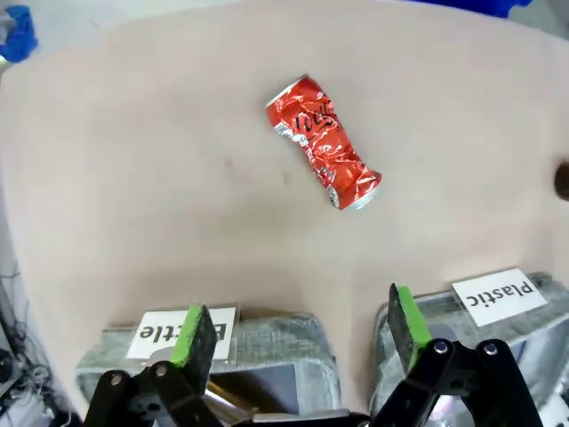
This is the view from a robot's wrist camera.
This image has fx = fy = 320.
Input: If I drew a straight line from the spot at pixel (359, 203) to the red can at (322, 141), how long would it be (millimetres)?
Output: Approximately 64 mm.
Input: Camera-to-red can at (322, 141) range (millimetres)?
Output: Approximately 273 mm.
Input: If I drew a straight line from the spot at pixel (272, 231) to the spot at pixel (101, 399), how long would it be (millimetres)?
Output: Approximately 255 mm.
Input: The spot at pixel (526, 30) is how far from the camera (millimetres)?
Output: Approximately 281 mm.
Input: Find the depth of the spot at pixel (101, 399). (in millimetres)
Output: Approximately 80 mm.
Input: What's the depth of the spot at pixel (272, 231) in this frame (millimetres)?
Output: Approximately 326 mm.
Input: Looking at this photo, what's the depth of the spot at pixel (12, 211) (millimetres)?
Output: Approximately 310 mm.
Input: depth of the spot at pixel (359, 203)
(in millimetres)
Output: Approximately 284 mm.
